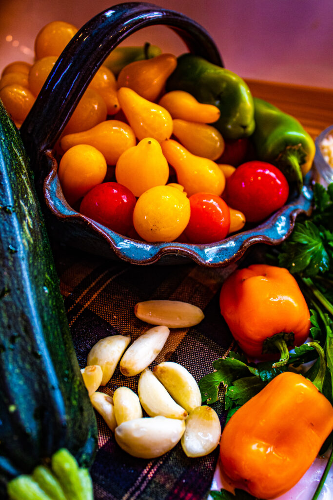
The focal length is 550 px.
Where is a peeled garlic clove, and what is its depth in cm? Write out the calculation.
Pixel: (149, 436)
Edges: (116, 440), (184, 431)
Span in the image = sqrt((184 - 116)^2 + (440 - 431)^2) = 69 px
True span ≈ 3.1 cm
Distance from the camera = focal length * true span / span in the image = 550 * 3.1 / 69 = 24.7 cm
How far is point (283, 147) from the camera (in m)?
0.345
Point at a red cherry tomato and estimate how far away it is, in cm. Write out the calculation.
Pixel: (256, 190)
Edges: (223, 194), (288, 186)
Span in the image = sqrt((288 - 223)^2 + (194 - 186)^2) = 65 px
True span ≈ 3.8 cm
Distance from the camera = focal length * true span / span in the image = 550 * 3.8 / 65 = 32.2 cm
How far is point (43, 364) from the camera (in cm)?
22.3
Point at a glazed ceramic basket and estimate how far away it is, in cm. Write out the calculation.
Pixel: (62, 110)
Edges: (70, 42), (188, 260)
Span in the image = sqrt((188 - 70)^2 + (260 - 42)^2) = 248 px
True span ≈ 12.7 cm
Distance from the camera = focal length * true span / span in the image = 550 * 12.7 / 248 = 28.2 cm
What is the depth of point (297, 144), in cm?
34.5
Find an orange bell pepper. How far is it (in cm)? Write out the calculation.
Pixel: (264, 311)
Edges: (240, 270), (288, 356)
Span in the image = sqrt((288 - 240)^2 + (356 - 270)^2) = 98 px
True span ≈ 5.2 cm
Distance from the camera = focal length * true span / span in the image = 550 * 5.2 / 98 = 29.2 cm
